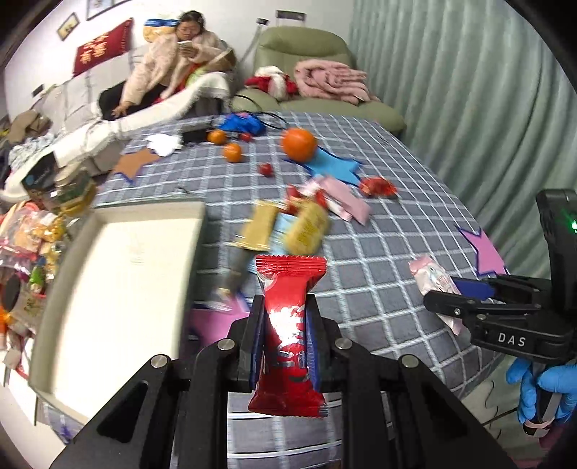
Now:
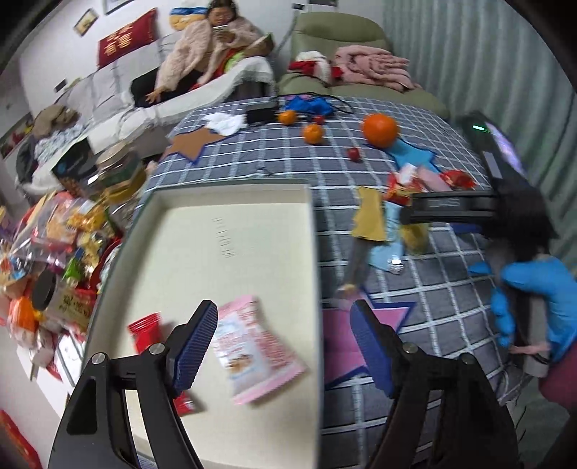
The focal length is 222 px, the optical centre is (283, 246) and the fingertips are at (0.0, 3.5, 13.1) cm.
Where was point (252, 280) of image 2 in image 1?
[148, 287]
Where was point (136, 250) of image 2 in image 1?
[75, 262]
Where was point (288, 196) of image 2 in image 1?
[185, 213]
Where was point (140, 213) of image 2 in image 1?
[81, 229]
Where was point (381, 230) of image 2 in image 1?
[264, 241]
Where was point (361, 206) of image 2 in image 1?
[253, 219]
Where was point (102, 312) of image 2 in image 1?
[45, 321]
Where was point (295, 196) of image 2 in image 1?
[190, 212]
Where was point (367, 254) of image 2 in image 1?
[249, 262]
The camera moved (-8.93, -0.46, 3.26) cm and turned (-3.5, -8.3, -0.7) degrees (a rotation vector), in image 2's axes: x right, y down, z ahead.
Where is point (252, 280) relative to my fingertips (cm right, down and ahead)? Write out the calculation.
In image 1: (148, 287)
Lens distortion: too large to triangulate
Estimated depth ≈ 20.5 cm
Right of the camera ≈ -2.9 cm
Down from the camera ≈ 3.3 cm
Offset = (right, down, depth) - fingertips = (-2.9, 3.3, 20.5) - (0.0, 3.5, 13.1) = (-2.9, -0.2, 7.4) cm
Between the fingers? no
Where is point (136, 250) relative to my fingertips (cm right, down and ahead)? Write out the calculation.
In image 1: (75, 262)
Lens distortion: too large to triangulate
Estimated depth ≈ 22.1 cm
Right of the camera ≈ -17.4 cm
Down from the camera ≈ 0.5 cm
Offset = (right, down, depth) - fingertips = (-17.4, 0.5, 22.1) - (0.0, 3.5, 13.1) = (-17.4, -3.0, 9.0) cm
Between the fingers? no
